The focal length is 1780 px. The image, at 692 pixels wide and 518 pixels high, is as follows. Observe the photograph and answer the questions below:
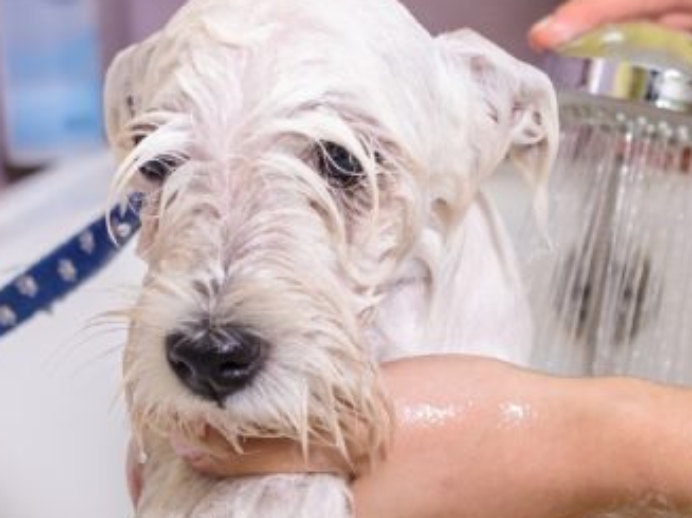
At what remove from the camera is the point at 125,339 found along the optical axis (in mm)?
636

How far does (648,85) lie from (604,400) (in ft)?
0.65

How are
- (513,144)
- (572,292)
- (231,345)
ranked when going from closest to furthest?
(231,345), (513,144), (572,292)

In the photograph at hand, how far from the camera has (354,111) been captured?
2.06ft

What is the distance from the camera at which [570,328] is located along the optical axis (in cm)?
85

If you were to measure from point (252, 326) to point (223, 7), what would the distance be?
0.42 ft

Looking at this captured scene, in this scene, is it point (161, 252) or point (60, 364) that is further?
point (60, 364)

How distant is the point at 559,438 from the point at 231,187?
15cm

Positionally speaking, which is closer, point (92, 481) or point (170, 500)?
point (170, 500)

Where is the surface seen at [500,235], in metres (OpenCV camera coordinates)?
(0.07, -0.01, 0.77)

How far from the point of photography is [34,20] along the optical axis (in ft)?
4.79

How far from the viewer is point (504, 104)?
71 centimetres

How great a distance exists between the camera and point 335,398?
2.01 feet

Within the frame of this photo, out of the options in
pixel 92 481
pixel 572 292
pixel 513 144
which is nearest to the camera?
pixel 513 144

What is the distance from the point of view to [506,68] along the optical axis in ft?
2.34

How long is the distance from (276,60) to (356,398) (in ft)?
0.39

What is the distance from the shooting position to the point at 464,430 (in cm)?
65

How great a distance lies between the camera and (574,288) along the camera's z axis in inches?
33.6

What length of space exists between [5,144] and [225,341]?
947mm

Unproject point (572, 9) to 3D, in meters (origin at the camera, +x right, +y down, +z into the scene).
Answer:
(0.11, -0.13, 0.90)

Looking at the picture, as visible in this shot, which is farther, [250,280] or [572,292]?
[572,292]

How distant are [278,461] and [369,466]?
0.03 m

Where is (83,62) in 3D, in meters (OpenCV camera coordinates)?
(-0.21, -0.16, 1.49)
